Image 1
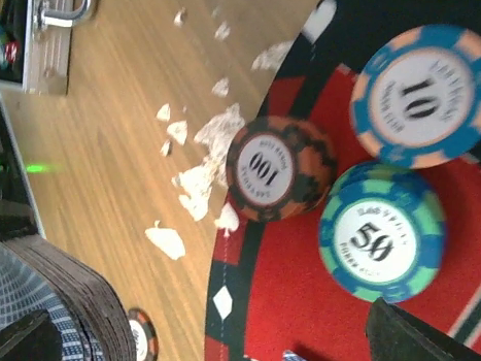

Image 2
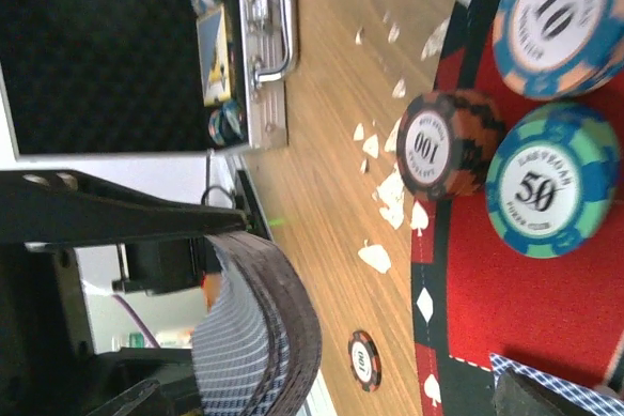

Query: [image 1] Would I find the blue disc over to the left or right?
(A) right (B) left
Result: A
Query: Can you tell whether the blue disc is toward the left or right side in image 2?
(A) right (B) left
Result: A
